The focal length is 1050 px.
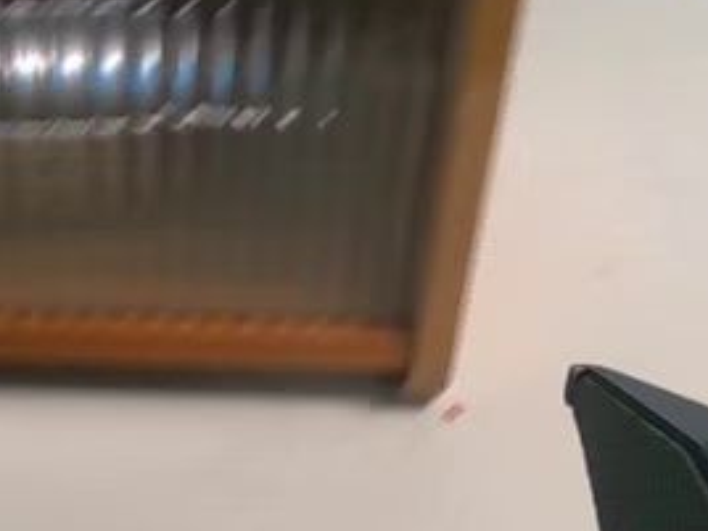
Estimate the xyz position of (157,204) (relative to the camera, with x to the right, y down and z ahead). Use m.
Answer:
(-0.044, -0.014, 0.232)

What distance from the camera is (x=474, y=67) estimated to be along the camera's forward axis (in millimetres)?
218

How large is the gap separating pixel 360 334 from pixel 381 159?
0.142 feet

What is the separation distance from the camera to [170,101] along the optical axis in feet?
0.725

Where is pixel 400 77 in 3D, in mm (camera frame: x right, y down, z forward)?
(9, -38, 222)

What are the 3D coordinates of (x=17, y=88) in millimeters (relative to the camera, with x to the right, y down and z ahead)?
(-71, -38, 216)

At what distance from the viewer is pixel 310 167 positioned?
231 millimetres

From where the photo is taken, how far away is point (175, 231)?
23.6cm

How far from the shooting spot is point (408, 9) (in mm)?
215

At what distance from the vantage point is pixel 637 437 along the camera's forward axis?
9.9 centimetres

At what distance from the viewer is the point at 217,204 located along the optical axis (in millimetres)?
234

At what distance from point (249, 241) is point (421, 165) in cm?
4.1

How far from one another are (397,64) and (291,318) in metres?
0.065

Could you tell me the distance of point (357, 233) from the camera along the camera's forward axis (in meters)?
0.240

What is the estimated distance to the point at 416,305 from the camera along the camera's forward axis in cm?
24.8
